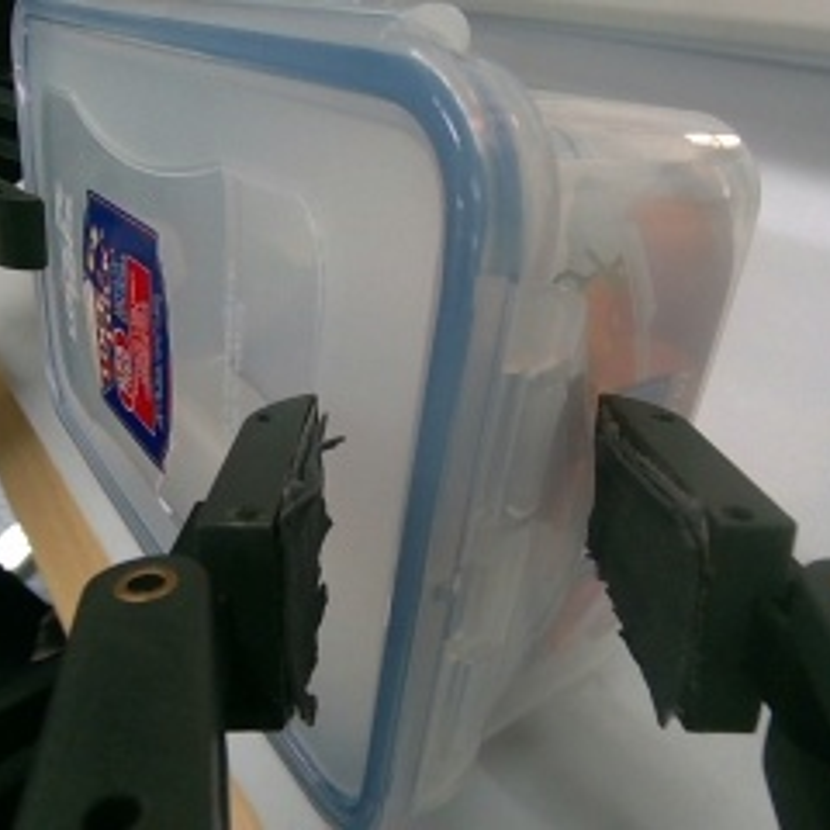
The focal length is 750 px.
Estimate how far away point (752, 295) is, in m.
0.203
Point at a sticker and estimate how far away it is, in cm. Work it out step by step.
Position in the image: (122, 240)
Opposite edges: (114, 206), (147, 449)
Apparent size = √((147 - 114)² + (449 - 206)²) = 245 px
Real size ≈ 6.9 cm
Depth = focal length · real size / apparent size = 750 · 6.9 / 245 = 21.1 cm
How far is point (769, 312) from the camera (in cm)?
19.8
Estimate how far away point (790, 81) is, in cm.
24.0
